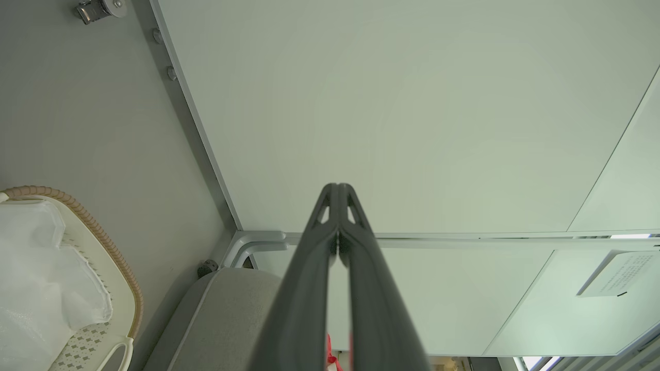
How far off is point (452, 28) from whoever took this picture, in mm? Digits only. 516
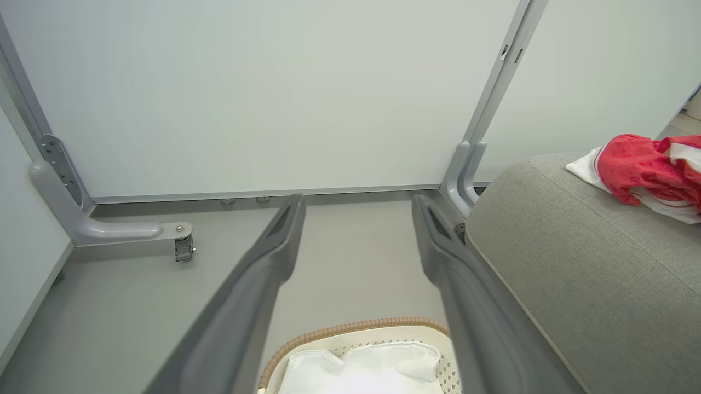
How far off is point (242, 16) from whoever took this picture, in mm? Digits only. 462
